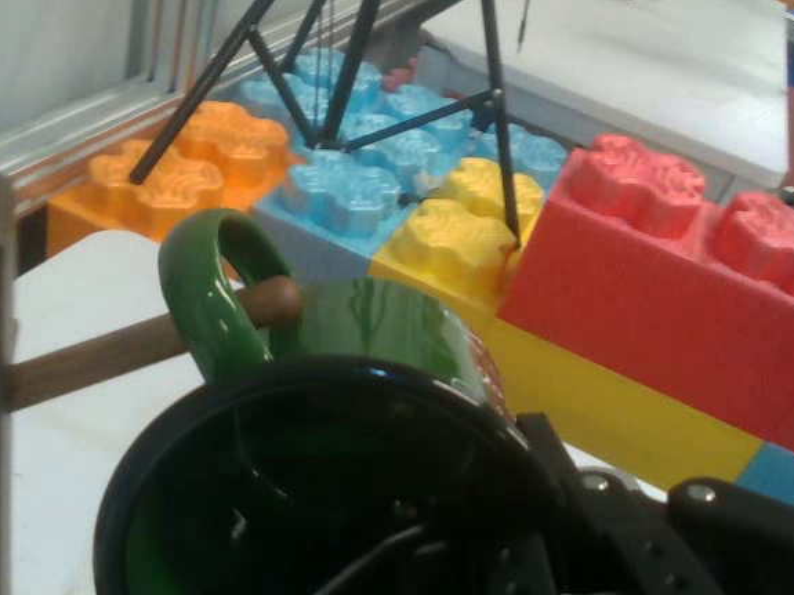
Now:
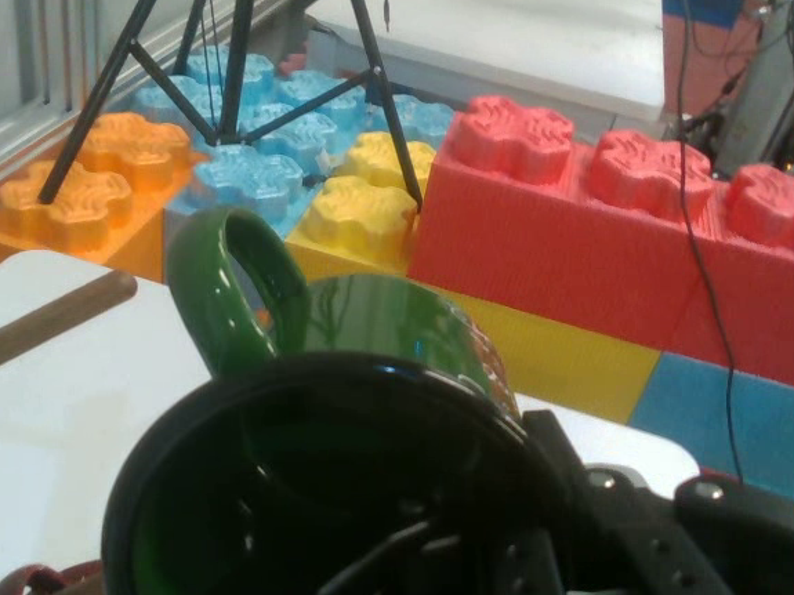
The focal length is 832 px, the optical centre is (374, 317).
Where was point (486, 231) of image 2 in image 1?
[593, 280]
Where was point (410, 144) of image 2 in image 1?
[516, 175]
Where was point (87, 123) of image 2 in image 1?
[191, 107]
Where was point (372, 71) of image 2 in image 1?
[490, 93]
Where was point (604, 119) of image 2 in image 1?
[721, 178]
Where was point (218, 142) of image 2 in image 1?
[318, 146]
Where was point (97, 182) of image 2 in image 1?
[190, 170]
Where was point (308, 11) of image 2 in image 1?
[425, 25]
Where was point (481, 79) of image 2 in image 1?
[594, 119]
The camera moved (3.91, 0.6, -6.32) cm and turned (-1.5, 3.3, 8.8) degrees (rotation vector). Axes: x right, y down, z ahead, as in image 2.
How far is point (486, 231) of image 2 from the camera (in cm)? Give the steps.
Same point in image 1: (593, 280)
Lens distortion: small
With the camera's turn undone = (593, 280) rotated by (1.5, -3.3, -8.8) degrees = (533, 230)
Shift in x = 533 - 486 = 47 px
Pixels from centre = 533 - 374 = 159 px
Depth = (focal length * move right - pixels from centre * move ahead) / shift = (832 * 3.91 - 159 * (-6.32)) / 47 = (3253.12 - (-1004.88)) / 47 = 4258 / 47 = 90.6 cm
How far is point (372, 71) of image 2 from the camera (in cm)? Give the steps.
Same point in image 1: (490, 93)
Lens distortion: small
With the camera's turn undone = (490, 93) rotated by (1.5, -3.3, -8.8) degrees = (405, 59)
Shift in x = 405 - 372 = 33 px
Pixels from centre = 405 - 374 = 31 px
Depth = (focal length * move right - pixels from centre * move ahead) / shift = (832 * 3.91 - 31 * (-6.32)) / 33 = (3253.12 - (-195.92)) / 33 = 3449.04 / 33 = 104.5 cm
